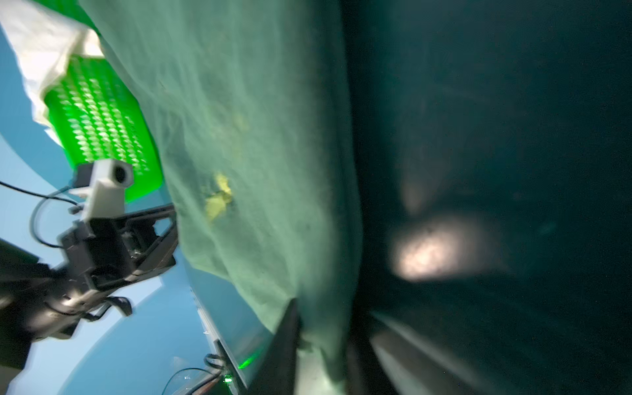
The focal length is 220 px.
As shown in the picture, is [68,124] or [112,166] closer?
[112,166]

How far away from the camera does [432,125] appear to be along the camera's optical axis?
0.157 ft

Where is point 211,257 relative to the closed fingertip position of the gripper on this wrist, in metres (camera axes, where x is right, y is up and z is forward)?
(-0.070, 0.005, 0.055)

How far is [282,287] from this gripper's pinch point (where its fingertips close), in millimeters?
18

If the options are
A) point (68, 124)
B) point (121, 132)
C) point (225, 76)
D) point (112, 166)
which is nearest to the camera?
point (225, 76)

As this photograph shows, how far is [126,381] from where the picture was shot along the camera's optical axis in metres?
0.601

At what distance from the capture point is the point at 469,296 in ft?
0.177

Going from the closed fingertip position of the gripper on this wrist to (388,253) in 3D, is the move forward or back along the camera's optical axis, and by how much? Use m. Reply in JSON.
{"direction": "back", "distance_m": 0.027}

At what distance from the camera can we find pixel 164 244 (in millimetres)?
237

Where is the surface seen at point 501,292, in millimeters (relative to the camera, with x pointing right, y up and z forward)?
(40, -22, 49)

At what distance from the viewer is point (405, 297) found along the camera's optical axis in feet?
0.223

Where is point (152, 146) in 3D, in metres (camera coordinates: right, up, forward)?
(-0.280, 0.060, 0.374)

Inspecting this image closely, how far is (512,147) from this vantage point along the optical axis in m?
0.040

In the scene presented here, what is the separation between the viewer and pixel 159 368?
25.50 inches

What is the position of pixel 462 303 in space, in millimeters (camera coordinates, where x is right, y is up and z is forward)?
(37, -28, 56)

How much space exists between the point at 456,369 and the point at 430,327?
12 millimetres

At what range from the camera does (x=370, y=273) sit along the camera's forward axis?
75 mm

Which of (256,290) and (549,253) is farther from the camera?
(256,290)

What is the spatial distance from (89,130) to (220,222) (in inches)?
13.47

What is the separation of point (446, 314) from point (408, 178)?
1.45 inches

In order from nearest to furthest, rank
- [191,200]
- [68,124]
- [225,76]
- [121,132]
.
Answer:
[225,76], [191,200], [68,124], [121,132]

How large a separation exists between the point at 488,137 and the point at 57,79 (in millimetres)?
435

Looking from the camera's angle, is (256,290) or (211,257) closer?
(256,290)

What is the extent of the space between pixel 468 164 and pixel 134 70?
0.197m

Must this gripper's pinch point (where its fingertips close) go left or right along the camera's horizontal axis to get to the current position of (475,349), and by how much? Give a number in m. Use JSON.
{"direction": "right", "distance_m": 0.042}

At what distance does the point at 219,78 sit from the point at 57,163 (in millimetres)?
644

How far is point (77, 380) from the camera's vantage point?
21.15 inches
